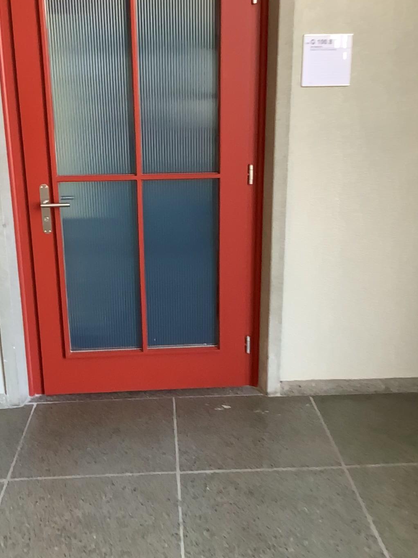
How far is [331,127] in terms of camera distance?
296 cm

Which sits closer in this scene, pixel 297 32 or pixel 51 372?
pixel 297 32

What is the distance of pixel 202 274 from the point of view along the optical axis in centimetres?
320

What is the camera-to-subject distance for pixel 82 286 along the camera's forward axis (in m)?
3.14

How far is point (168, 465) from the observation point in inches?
107

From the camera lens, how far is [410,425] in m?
3.03

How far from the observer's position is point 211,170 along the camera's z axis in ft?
10.0

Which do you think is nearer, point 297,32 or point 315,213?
point 297,32

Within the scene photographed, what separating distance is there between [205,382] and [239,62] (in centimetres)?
157

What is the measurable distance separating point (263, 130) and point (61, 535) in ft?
6.17

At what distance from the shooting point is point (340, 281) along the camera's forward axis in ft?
10.5

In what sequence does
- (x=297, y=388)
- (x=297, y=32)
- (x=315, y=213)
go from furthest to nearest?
(x=297, y=388) > (x=315, y=213) > (x=297, y=32)

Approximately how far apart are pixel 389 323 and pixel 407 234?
1.50 ft

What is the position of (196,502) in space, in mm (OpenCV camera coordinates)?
(-49, 845, 2488)

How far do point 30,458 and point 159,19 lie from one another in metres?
1.98

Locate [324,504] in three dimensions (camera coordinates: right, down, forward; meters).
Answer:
(0.44, 0.85, 2.48)

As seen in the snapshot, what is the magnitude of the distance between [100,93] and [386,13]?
4.26 ft

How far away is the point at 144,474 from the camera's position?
266 centimetres

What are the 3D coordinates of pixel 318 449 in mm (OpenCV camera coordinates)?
(472, 735, 2839)

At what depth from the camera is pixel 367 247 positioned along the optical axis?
10.3 ft

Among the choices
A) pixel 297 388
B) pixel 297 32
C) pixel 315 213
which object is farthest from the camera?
pixel 297 388

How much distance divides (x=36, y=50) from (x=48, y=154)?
0.46m
